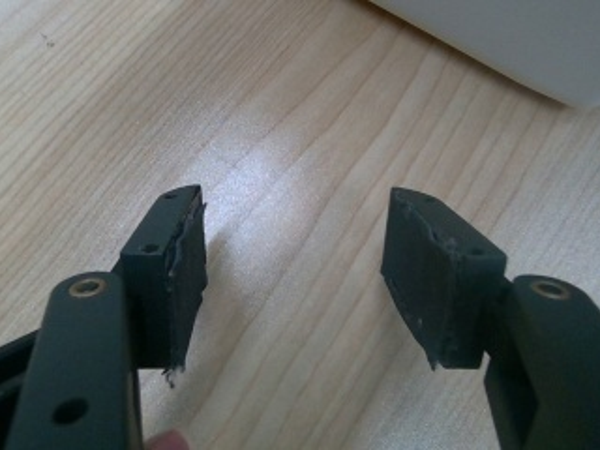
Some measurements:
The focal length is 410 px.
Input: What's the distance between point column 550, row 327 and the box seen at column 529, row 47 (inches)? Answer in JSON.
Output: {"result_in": 3.8}
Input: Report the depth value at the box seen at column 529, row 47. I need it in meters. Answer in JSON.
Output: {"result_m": 0.124}
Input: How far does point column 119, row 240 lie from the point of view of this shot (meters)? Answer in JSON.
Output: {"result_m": 0.117}
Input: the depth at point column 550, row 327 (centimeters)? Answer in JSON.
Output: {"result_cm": 6.4}
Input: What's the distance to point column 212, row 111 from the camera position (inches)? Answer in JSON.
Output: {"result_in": 5.1}
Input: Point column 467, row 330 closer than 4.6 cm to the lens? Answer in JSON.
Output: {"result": false}
